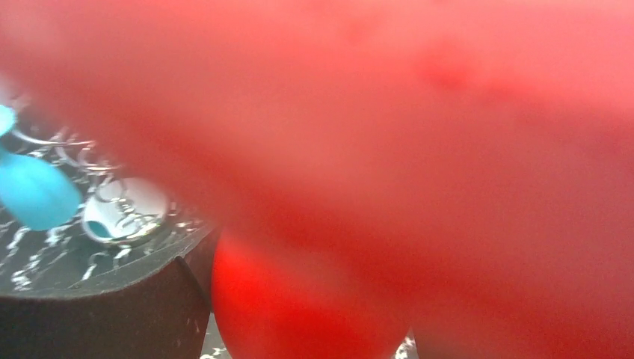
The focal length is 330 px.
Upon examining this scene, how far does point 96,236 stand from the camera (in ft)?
1.783

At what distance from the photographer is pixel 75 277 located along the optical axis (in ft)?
1.664

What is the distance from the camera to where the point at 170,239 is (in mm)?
562

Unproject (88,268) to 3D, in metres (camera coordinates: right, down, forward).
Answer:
(-0.370, 0.138, 0.518)

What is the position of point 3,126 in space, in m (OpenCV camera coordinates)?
(-0.373, -0.067, 0.381)

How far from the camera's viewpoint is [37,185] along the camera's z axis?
42.8cm

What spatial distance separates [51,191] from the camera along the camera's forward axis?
0.444m

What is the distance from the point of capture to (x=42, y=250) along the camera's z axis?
0.528m

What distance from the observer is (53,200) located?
0.448 meters

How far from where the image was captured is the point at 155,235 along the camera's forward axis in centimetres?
56.5

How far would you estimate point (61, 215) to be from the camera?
0.466 meters

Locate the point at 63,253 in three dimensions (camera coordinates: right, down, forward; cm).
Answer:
(-42.0, 11.7, 52.9)
